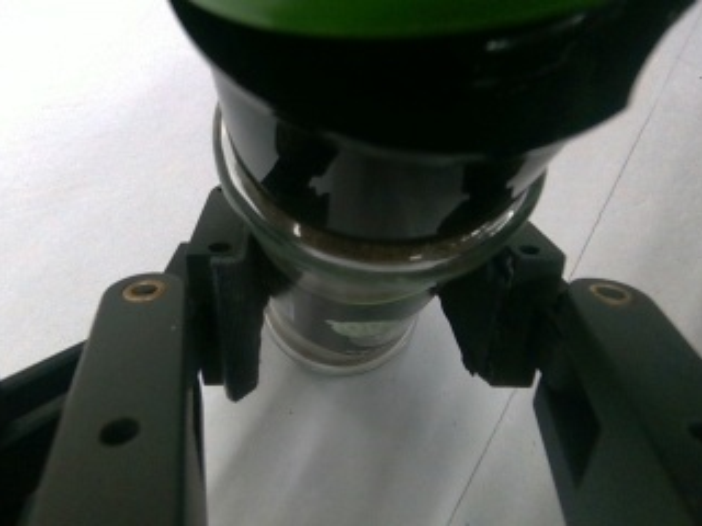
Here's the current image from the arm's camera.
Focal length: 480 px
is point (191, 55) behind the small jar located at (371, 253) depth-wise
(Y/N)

Y

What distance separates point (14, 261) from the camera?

12.8cm

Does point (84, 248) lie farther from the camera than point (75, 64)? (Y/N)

N

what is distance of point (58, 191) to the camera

13.8cm

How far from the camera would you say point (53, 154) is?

14.2cm

